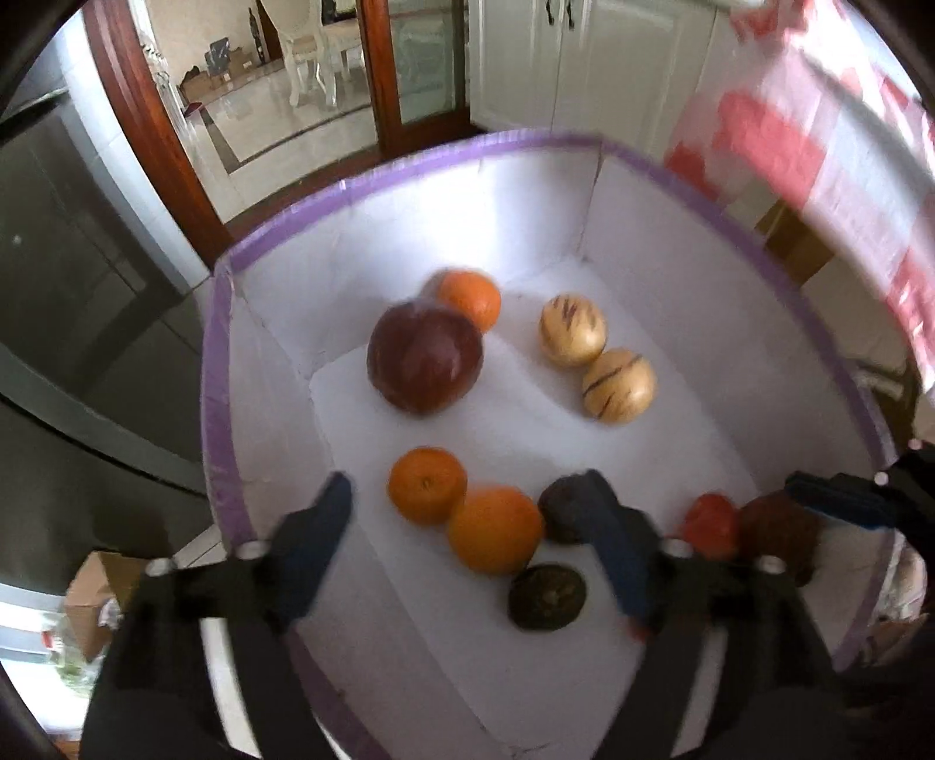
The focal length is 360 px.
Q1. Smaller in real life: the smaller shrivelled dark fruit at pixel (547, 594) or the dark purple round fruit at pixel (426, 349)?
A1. smaller shrivelled dark fruit

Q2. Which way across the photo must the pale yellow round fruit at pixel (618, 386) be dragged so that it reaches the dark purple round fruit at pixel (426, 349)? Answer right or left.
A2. left

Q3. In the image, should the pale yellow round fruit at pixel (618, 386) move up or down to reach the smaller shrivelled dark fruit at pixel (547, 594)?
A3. down

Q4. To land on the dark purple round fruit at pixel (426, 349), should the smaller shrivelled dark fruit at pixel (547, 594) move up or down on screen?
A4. up

